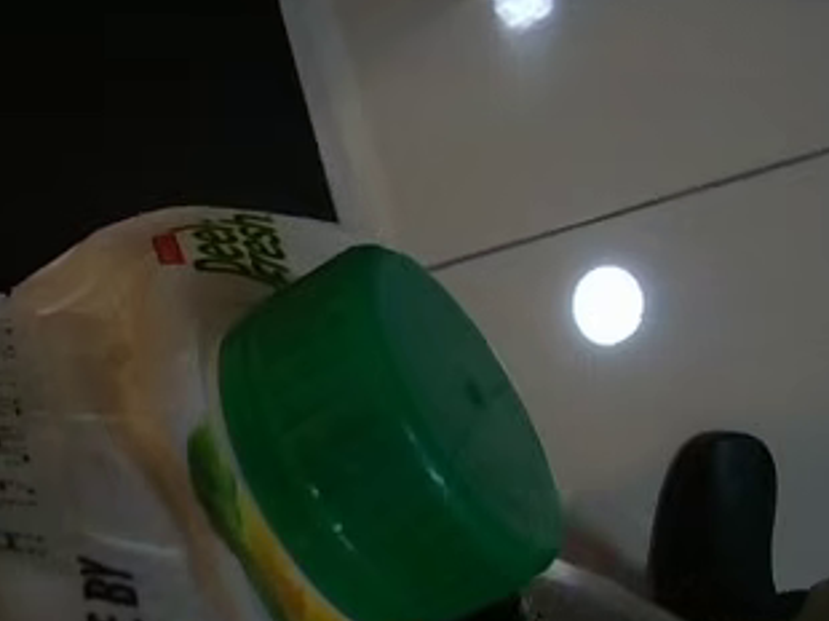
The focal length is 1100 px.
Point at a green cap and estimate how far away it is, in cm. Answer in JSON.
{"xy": [389, 453], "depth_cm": 6.9}
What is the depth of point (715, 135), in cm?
64.2
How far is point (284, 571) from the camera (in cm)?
7.3
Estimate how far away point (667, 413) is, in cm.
65.0
